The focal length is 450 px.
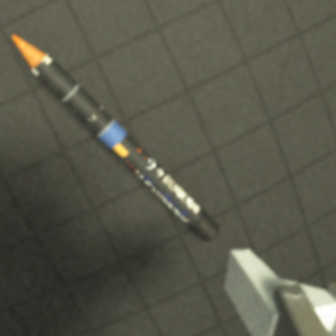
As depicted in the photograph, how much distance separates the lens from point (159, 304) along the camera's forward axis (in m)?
0.256

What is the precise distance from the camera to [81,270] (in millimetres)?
241

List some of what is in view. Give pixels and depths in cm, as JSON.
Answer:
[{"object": "marker", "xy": [117, 139], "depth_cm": 21.4}]

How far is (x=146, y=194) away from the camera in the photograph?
0.236 metres

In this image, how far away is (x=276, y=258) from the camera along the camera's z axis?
0.263m

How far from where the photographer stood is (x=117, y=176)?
231mm

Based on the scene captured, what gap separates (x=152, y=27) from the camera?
8.45 inches
